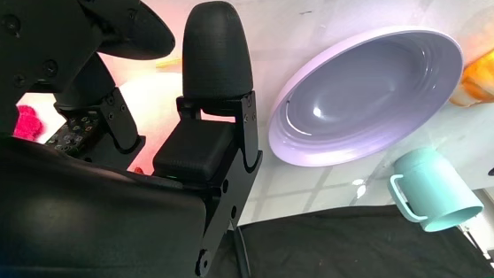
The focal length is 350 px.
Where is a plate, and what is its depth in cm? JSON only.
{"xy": [425, 46], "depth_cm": 30.9}
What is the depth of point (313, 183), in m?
0.522
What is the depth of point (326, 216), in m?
1.044
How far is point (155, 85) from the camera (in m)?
0.281
